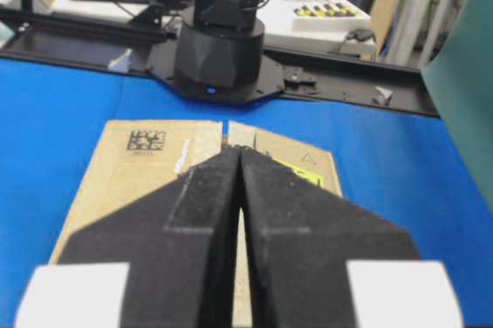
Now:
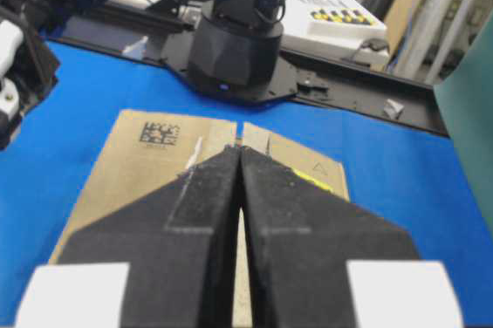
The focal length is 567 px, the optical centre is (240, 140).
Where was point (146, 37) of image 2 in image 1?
[130, 50]
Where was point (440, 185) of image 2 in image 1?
[434, 166]
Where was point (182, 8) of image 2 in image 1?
[164, 18]
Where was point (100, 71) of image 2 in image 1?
[87, 87]
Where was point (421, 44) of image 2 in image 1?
[409, 30]
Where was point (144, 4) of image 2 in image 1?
[126, 18]
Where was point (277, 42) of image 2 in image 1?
[259, 41]
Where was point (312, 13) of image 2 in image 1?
[295, 10]
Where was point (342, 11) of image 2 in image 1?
[325, 6]
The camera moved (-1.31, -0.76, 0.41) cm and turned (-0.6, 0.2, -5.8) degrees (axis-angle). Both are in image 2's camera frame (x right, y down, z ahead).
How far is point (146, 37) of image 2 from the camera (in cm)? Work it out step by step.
In image 1: (130, 50)
Lens distortion: small
Corrected for the turn = (130, 50) rotated by (0.6, -0.2, 5.8) degrees = (138, 33)
Shift in x = 138 - 146 = -8 px, too small to triangulate
Estimated depth ≈ 87.3 cm
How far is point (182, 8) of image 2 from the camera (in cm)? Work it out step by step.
In image 1: (164, 18)
Lens distortion: small
Corrected for the turn = (164, 18) rotated by (0.6, -0.2, 5.8) degrees = (175, 5)
Shift in x = 175 - 182 = -7 px, too small to triangulate
Estimated depth ≈ 103.2 cm
